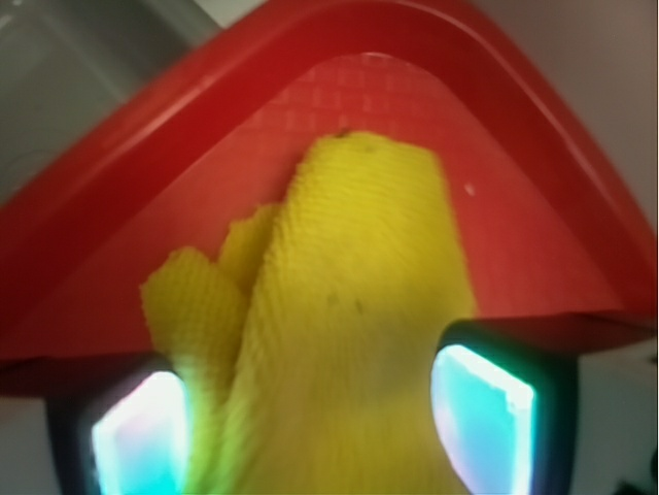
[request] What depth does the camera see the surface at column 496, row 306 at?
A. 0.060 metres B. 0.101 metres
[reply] B
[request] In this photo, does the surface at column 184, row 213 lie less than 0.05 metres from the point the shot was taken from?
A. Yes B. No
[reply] B
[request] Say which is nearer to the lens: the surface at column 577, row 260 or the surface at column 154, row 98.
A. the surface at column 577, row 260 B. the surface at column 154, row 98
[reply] B
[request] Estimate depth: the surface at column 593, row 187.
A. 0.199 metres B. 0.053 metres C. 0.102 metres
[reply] C
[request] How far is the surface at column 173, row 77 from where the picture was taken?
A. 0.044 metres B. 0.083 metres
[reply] B
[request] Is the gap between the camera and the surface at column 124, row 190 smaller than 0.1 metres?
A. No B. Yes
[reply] B
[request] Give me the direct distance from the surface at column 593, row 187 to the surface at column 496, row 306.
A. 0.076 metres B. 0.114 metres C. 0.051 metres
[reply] C
